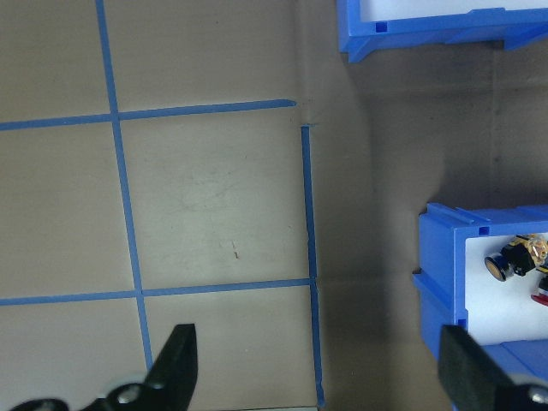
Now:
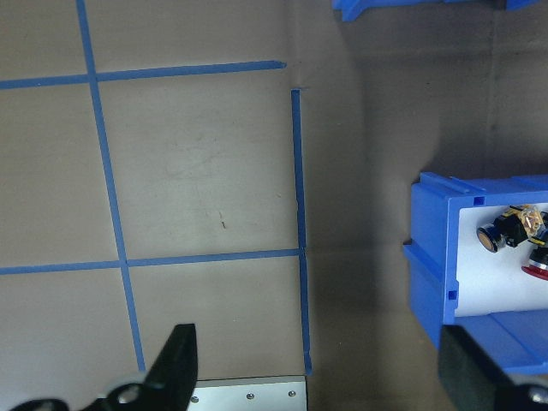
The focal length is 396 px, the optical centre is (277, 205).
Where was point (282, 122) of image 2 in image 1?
[293, 156]
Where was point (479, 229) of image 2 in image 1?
[486, 259]
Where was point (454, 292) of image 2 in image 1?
[463, 320]
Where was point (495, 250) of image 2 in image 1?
[503, 279]
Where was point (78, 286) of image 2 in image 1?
[94, 316]
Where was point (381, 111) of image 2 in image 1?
[387, 145]
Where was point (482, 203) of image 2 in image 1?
[487, 233]
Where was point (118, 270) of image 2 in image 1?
[134, 299]
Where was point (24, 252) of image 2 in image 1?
[44, 282]
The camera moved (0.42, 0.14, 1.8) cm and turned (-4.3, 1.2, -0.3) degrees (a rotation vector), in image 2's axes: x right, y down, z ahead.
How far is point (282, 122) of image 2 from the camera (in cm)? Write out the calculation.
In image 1: (293, 156)
Lens distortion: small
With the camera's turn undone = (293, 156) rotated by (4.3, -1.2, 0.3) degrees = (285, 126)
Shift in y = 126 - 122 = 4 px, too small to triangulate
Depth by eye: about 49.0 cm
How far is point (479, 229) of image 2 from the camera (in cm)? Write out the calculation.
In image 1: (486, 259)
Lens distortion: small
With the camera's turn undone = (486, 259) rotated by (4.3, -1.2, 0.3) degrees = (474, 230)
Shift in x = 474 - 479 = -5 px, too small to triangulate
Depth by eye: about 48.1 cm
